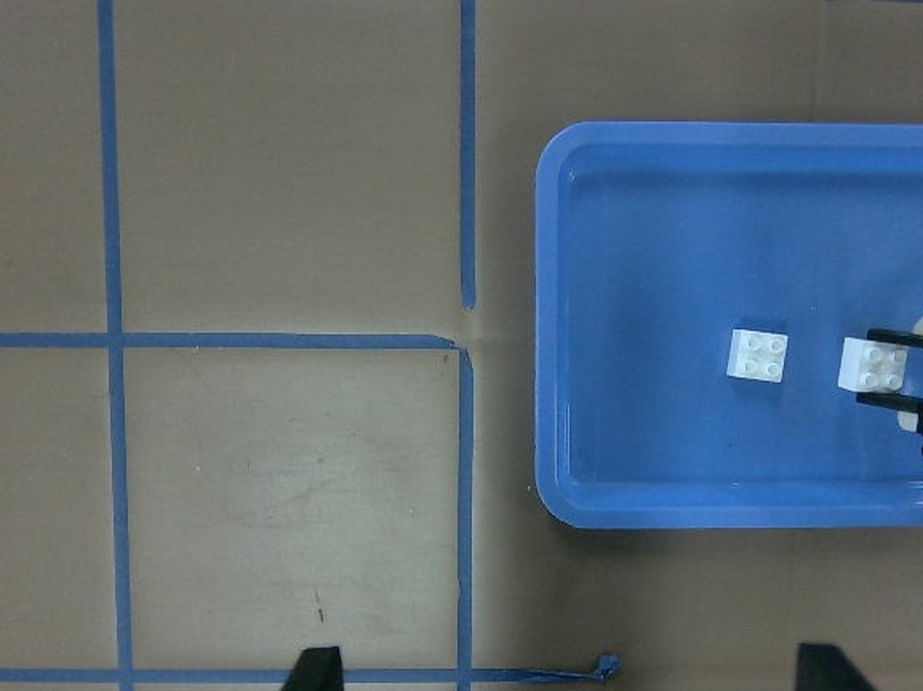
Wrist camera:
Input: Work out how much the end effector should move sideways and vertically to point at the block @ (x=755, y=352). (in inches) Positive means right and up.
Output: 5.8, 1.6
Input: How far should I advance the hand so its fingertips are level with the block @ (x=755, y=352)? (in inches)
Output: 13.8
